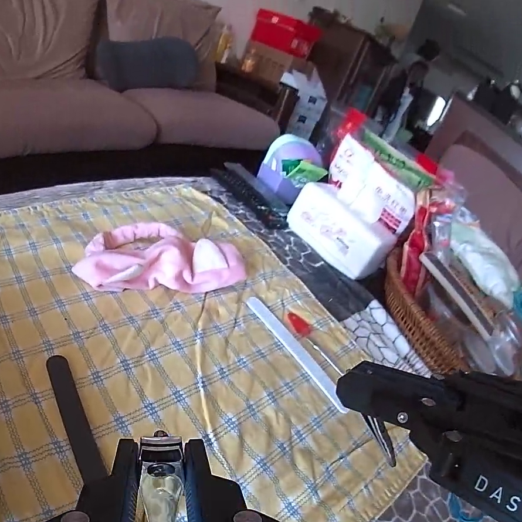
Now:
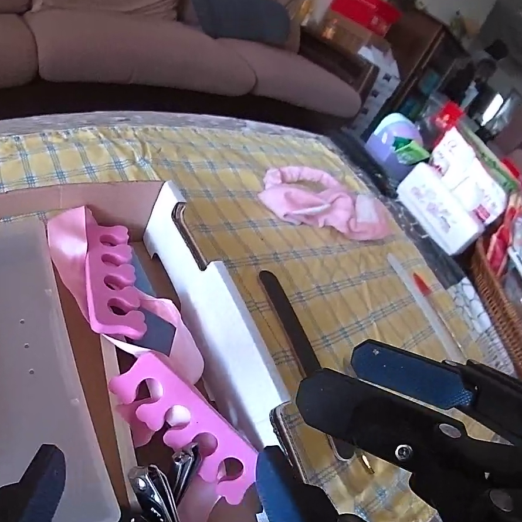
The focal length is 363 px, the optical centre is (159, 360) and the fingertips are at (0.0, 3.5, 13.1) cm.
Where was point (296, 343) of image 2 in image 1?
[72, 431]
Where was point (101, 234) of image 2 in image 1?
out of view
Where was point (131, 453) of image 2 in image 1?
out of view
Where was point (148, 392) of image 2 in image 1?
out of view
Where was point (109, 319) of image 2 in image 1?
out of view
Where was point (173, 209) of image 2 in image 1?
out of view
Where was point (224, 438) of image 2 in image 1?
out of view
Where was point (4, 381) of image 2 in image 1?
out of view
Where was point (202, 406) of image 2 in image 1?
out of view
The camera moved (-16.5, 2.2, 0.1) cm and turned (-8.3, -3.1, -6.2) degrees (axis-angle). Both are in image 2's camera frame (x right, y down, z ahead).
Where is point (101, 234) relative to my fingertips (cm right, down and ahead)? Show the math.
In image 1: out of view, so can't triangulate
Estimated depth ≈ 23.7 cm
Right of the camera ≈ -3.9 cm
Down from the camera ≈ -8.6 cm
Offset = (right, down, depth) − fingertips = (-3.9, -8.6, 23.7) − (0.0, 3.5, 13.1) = (-3.9, -12.1, 10.6) cm
Would the fingertips close on that exact spot? no
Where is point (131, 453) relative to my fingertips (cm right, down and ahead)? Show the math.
In image 1: out of view, so can't triangulate
Estimated depth ≈ 18.5 cm
Right of the camera = (x − centre x) × depth ÷ focal length = (131 − 159) × 18.5 ÷ 363 = -1.4 cm
Down from the camera = (y − centre y) × depth ÷ focal length = (453 − 360) × 18.5 ÷ 363 = 4.7 cm
Offset = (right, down, depth) − fingertips = (-1.4, 4.7, 18.5) − (0.0, 3.5, 13.1) = (-1.4, 1.2, 5.4) cm
Would the fingertips close on that exact spot? no
